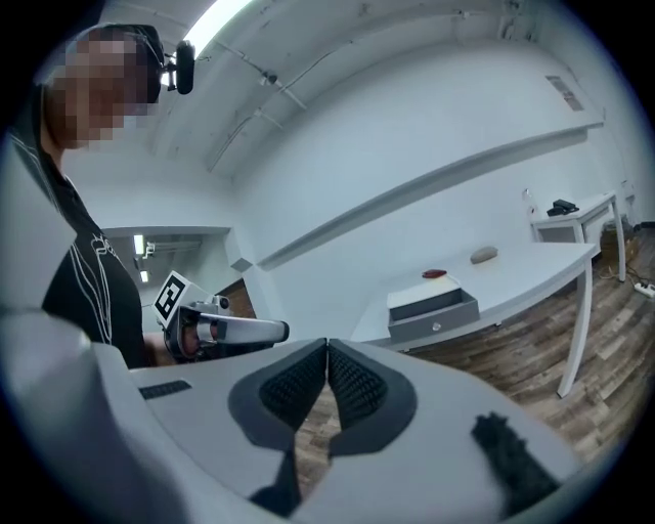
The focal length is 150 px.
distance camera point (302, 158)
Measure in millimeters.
1566
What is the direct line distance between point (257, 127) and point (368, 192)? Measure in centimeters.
176
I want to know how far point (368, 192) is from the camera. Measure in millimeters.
1304
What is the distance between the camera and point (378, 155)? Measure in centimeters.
122
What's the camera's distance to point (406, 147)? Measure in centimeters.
110
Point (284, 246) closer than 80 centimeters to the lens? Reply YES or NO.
NO
